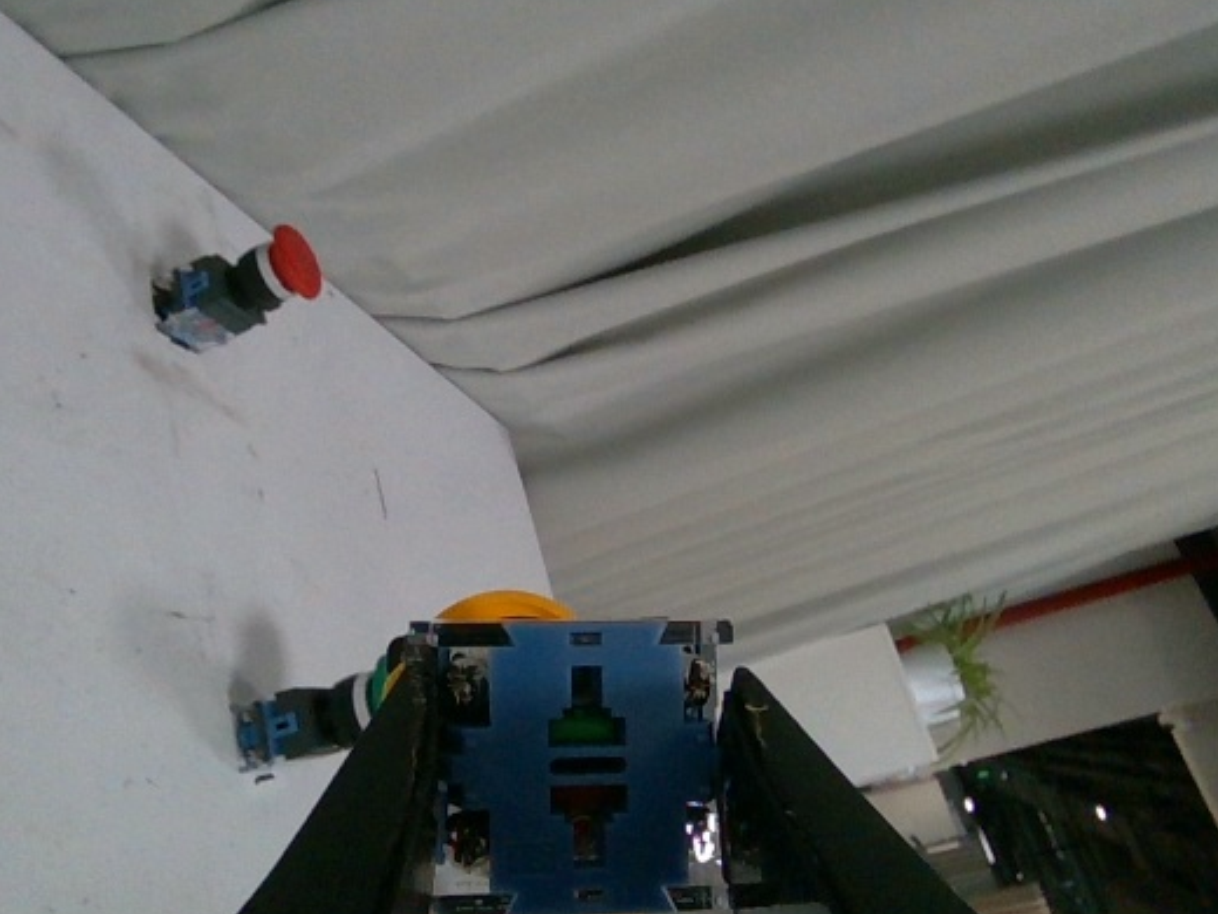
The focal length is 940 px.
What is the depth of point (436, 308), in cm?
72.8
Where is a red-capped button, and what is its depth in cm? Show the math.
Position in the image: (296, 263)
Opposite edges: (275, 233), (315, 293)
Size in pixels = √((315 - 275)² + (293 - 233)²) = 72 px
Actual size ≈ 3.4 cm
Distance from the camera = focal length × actual size / size in pixels = 940 × 3.4 / 72 = 44.4 cm
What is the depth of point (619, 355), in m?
0.832
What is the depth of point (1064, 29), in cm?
53.8
